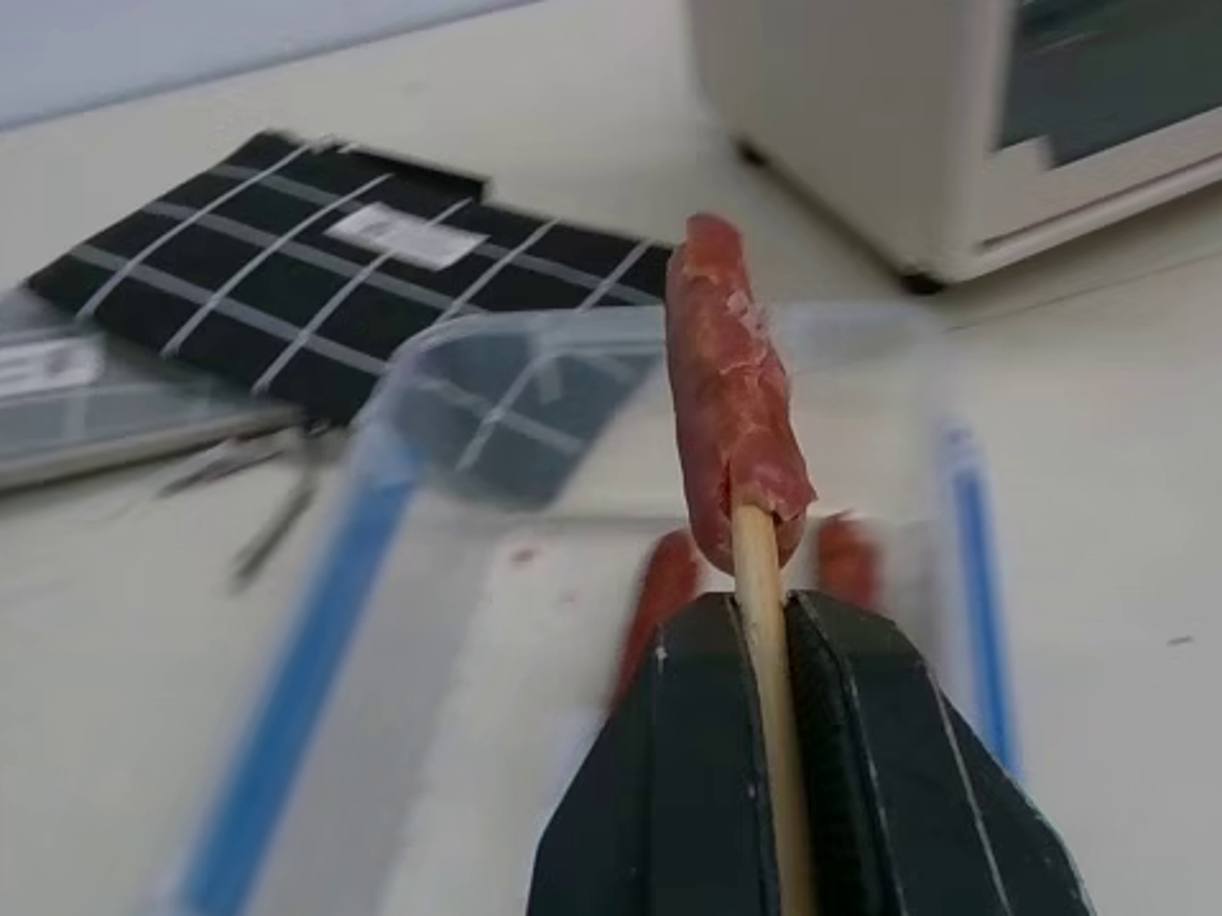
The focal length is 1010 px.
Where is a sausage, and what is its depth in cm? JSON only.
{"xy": [736, 412], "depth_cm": 11.8}
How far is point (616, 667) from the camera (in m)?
0.245
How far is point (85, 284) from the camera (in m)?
0.335
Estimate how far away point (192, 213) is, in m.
0.358
